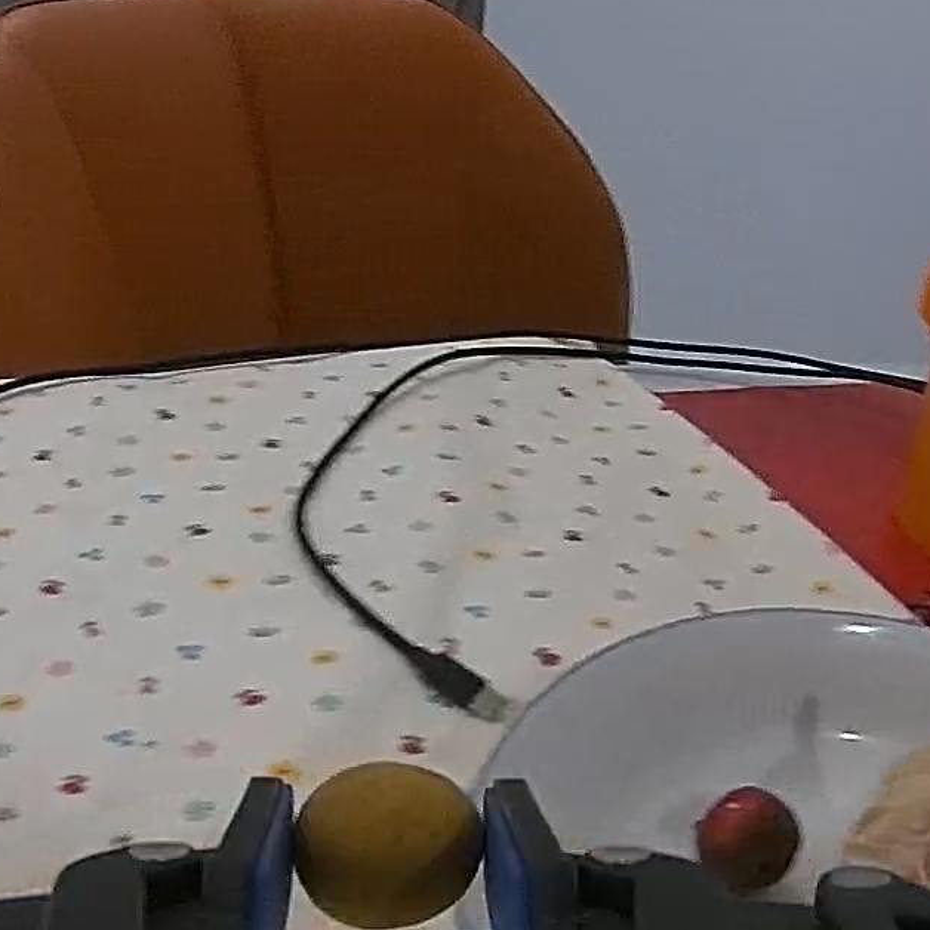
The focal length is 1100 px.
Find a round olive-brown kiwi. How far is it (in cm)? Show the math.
Position in the image: (385, 844)
Opposite edges: (387, 761), (387, 929)
Size in pixels = 929 − 761 = 168 px
True size ≈ 2.2 cm
Depth = focal length × true size / size in pixels = 1100 × 2.2 / 168 = 14.4 cm
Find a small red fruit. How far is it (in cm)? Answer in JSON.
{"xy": [747, 837], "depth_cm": 23.0}
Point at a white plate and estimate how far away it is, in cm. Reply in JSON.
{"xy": [702, 668], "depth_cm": 27.0}
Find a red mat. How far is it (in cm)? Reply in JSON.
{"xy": [822, 459], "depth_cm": 46.0}
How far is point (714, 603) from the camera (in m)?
0.353
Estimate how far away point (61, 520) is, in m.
0.364
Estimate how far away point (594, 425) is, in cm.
46.3
